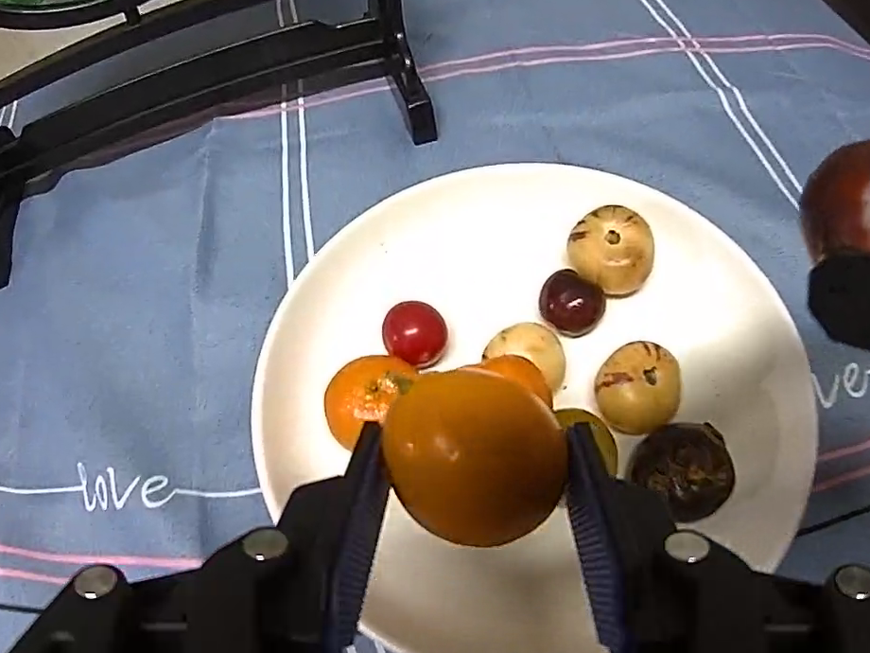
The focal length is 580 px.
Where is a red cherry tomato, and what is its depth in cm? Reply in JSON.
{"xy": [413, 329], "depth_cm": 26.1}
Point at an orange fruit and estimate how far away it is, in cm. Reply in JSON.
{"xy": [360, 394], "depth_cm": 23.0}
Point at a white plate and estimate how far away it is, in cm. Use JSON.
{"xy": [471, 244], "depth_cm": 30.8}
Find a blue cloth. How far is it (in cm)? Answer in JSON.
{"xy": [60, 419], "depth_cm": 26.2}
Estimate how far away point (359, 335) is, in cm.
28.1
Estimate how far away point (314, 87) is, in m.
0.418
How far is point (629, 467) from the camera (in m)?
0.236
